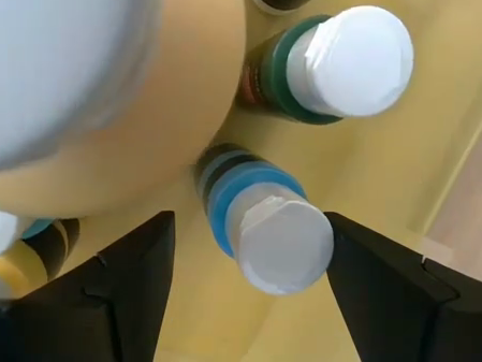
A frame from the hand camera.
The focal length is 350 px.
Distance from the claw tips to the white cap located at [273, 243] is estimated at 1 inch.
